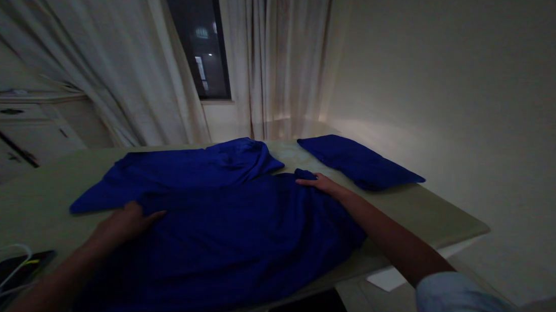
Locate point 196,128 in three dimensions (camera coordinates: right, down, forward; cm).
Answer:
(-76.3, -34.1, 149.1)

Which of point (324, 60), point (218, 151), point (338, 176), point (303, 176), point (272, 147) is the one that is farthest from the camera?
point (324, 60)

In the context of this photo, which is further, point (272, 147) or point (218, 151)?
point (272, 147)

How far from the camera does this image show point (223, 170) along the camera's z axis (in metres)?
0.60

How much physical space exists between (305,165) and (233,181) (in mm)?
312

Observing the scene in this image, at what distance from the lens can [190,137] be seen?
1.53 metres

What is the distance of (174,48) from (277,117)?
1029 millimetres

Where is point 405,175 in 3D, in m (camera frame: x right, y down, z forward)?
(0.501, 0.103, 0.604)

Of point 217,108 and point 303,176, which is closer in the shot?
point 303,176

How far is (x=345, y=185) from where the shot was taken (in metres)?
0.59

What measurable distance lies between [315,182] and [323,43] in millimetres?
1553

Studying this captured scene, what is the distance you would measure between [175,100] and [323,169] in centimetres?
134.4

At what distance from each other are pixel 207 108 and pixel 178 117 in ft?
0.89

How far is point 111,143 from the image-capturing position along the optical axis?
135.5 cm

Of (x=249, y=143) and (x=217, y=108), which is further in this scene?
(x=217, y=108)

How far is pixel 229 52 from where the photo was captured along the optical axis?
3.587 feet

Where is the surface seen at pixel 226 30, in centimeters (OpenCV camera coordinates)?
(-36.6, -117.1, 98.7)

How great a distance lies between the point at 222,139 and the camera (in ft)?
5.53

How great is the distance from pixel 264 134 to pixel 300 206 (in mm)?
1287

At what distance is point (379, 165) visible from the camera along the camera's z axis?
654 mm

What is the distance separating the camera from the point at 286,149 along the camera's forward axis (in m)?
0.84

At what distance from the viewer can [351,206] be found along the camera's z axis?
15.94 inches

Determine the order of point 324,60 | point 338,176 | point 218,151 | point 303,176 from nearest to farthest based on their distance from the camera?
point 303,176 < point 338,176 < point 218,151 < point 324,60
